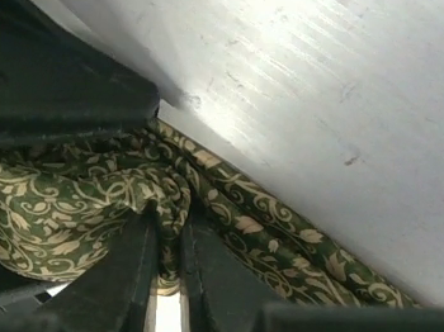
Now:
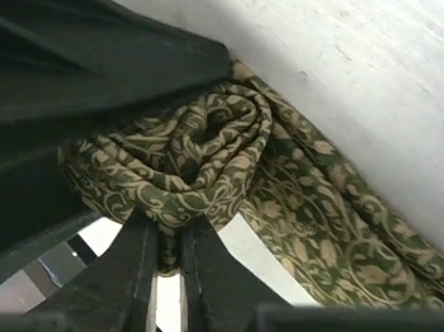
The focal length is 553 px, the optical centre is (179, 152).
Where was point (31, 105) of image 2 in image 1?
moved
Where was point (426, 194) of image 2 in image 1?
[329, 215]
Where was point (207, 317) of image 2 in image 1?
on the gripper
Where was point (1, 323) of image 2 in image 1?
on the gripper
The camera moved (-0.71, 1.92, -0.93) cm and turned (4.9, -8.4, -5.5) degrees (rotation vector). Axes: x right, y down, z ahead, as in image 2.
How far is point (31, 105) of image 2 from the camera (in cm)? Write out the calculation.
Match in image 1: it moved, so can't triangulate
Depth by eye ≈ 12.3 cm
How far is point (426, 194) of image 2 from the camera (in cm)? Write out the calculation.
Match in image 1: (329, 215)
Lens distortion: small
With the camera's turn undone = (329, 215) rotated by (-4.9, 8.4, 5.5) degrees = (414, 287)
Disparity in y = 287 - 194 = 93 px
Pixels from centre = 287 - 152 = 135 px
Depth = (focal length × move down - pixels from centre × move ahead) / disparity = (553 × 1.92 - 135 × (-0.93)) / 93 = (1061.76 - (-125.55)) / 93 = 1187.31 / 93 = 12.8 cm
